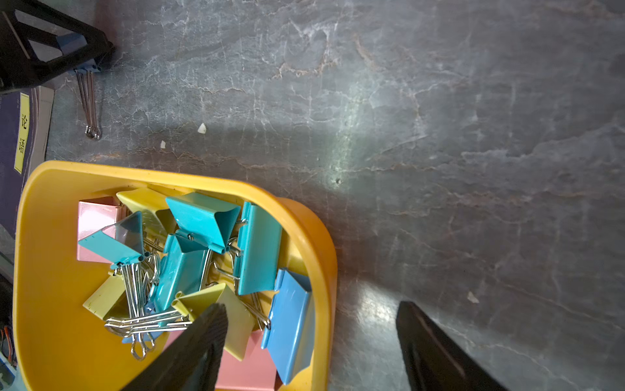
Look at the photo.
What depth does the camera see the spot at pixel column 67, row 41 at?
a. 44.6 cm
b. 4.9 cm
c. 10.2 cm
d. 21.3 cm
d.
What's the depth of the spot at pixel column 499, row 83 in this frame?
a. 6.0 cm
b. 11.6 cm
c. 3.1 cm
b.
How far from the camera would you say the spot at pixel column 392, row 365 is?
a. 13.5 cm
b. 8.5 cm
a.
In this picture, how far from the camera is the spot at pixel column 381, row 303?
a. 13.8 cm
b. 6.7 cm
a.
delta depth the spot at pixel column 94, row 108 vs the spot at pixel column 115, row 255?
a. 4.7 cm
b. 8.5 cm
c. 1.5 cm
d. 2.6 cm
b.
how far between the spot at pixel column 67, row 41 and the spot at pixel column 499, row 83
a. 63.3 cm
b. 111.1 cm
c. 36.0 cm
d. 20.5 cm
c.
